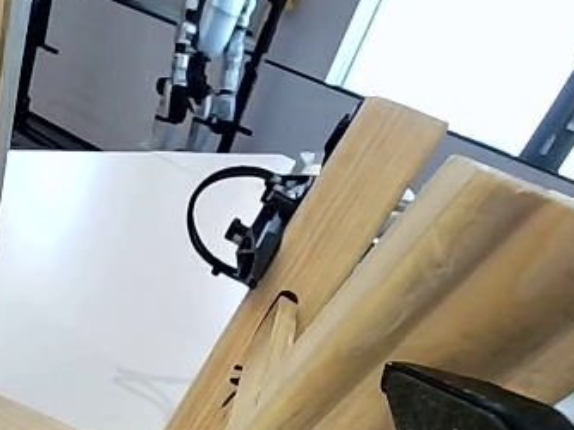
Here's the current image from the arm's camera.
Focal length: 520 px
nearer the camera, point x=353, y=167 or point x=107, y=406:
point x=353, y=167
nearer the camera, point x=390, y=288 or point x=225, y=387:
point x=390, y=288
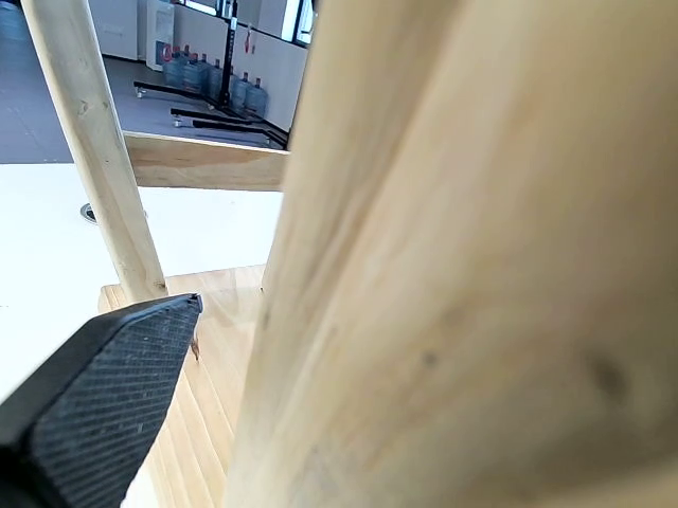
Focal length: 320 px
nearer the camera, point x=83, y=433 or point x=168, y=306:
point x=83, y=433
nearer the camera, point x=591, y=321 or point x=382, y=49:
point x=591, y=321
